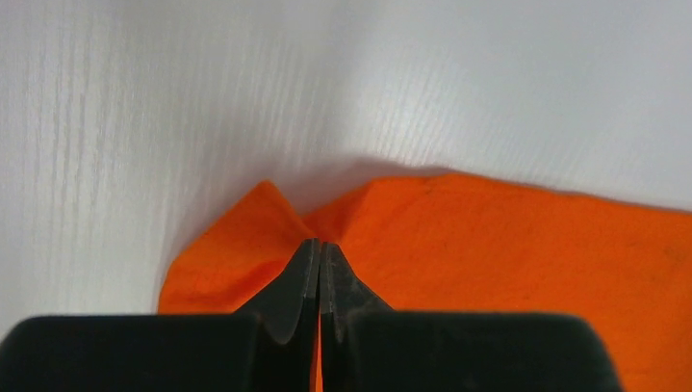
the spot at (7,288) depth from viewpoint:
7 inches
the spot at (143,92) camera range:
6 inches
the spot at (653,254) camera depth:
10 inches
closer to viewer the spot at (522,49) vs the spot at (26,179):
the spot at (26,179)
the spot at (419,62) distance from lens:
7 inches
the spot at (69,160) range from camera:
6 inches
